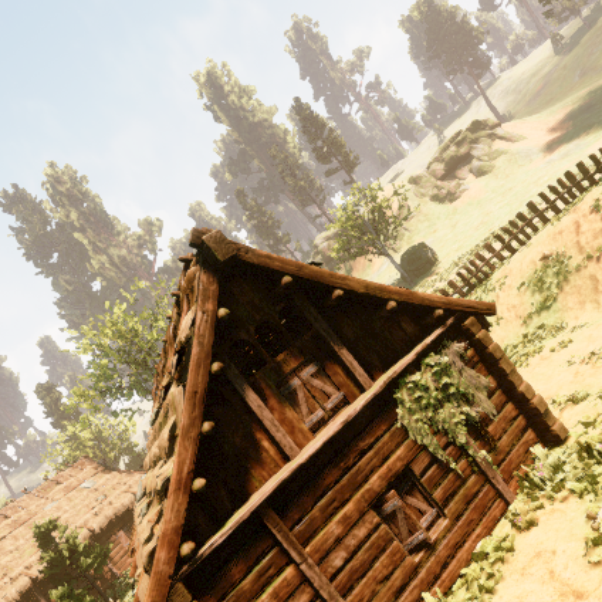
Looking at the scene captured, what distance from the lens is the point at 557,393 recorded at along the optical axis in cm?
1176

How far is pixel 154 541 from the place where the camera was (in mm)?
6738

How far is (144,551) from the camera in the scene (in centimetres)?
686

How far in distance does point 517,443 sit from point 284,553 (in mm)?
5588

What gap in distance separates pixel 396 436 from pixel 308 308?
9.99ft

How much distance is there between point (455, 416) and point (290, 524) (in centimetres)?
400

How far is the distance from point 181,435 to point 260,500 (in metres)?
1.67

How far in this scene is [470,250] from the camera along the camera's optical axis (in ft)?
124

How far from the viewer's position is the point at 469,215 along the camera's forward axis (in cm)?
4700

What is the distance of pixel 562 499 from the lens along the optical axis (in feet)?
26.0

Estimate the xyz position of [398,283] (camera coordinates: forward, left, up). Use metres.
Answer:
(45.23, -9.71, 1.58)

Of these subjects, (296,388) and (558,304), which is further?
(558,304)

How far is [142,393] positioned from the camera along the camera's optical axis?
3482cm

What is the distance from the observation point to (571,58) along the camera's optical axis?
7132 centimetres

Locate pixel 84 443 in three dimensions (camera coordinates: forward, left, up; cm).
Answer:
(5259, 2529, -1688)

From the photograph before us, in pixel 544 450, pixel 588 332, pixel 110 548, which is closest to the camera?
pixel 544 450

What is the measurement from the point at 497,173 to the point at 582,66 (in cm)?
3141

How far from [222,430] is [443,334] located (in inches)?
203

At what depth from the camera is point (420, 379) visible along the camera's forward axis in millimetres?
9079

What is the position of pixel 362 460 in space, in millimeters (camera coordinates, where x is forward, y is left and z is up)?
(8146, -1148, -2980)

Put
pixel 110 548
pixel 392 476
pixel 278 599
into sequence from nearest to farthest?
pixel 278 599 → pixel 392 476 → pixel 110 548

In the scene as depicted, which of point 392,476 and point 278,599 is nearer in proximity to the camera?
point 278,599

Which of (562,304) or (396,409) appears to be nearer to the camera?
(396,409)
